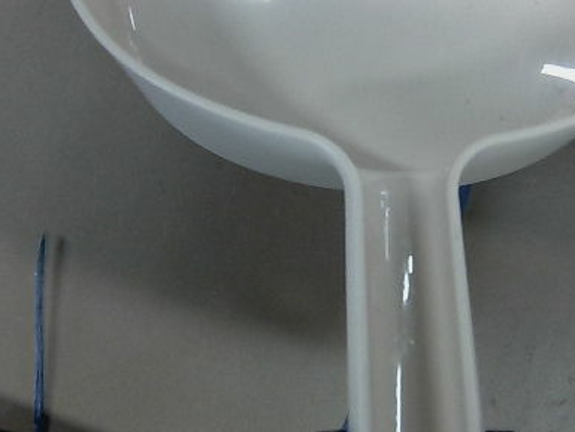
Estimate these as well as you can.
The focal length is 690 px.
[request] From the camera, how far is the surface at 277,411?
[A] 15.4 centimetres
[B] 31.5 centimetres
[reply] [B]
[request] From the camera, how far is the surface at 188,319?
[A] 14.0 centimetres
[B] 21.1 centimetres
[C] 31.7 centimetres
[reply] [C]
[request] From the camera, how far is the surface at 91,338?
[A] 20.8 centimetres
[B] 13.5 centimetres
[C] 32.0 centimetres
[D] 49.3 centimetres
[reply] [C]
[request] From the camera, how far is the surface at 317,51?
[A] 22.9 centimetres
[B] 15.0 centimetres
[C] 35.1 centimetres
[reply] [A]
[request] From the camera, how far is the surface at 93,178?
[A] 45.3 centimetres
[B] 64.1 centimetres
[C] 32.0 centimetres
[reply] [C]
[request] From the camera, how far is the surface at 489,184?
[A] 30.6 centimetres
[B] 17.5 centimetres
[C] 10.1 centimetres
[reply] [A]
